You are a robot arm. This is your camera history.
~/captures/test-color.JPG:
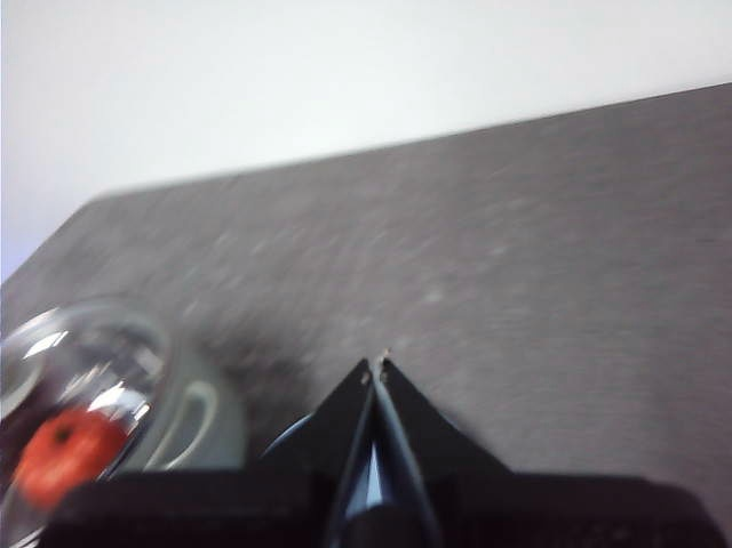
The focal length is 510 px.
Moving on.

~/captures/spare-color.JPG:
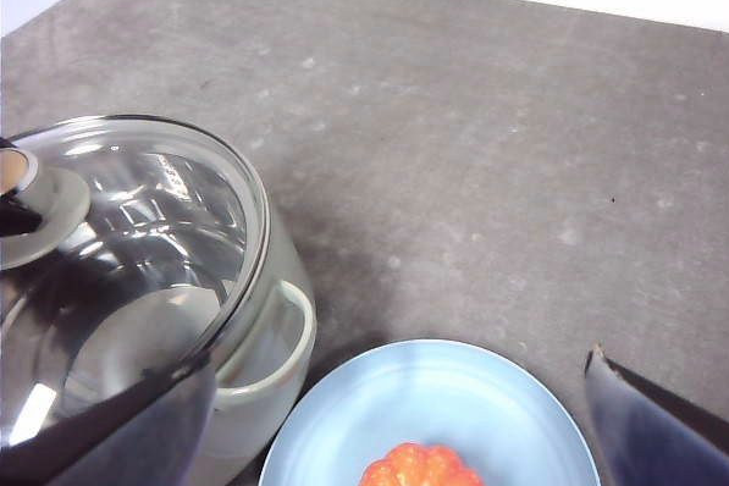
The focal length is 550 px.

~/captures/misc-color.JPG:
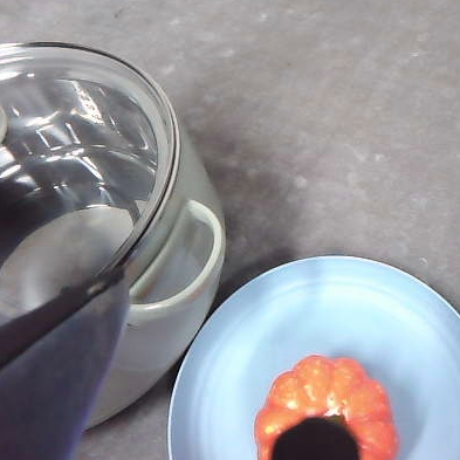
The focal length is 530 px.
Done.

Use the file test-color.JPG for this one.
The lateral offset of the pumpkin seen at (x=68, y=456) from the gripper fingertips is 0.226 metres left.
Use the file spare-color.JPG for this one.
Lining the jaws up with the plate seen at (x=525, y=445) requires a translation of 0.080 metres right and 0.164 metres down.
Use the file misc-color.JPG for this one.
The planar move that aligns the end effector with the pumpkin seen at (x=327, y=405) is 0.011 metres right and 0.145 metres down.
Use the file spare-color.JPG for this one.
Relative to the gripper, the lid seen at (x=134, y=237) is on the left.
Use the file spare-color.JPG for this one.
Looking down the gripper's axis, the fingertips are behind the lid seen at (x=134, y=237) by 0.274 metres.
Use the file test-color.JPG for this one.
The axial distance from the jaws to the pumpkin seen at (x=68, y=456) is 0.192 metres.
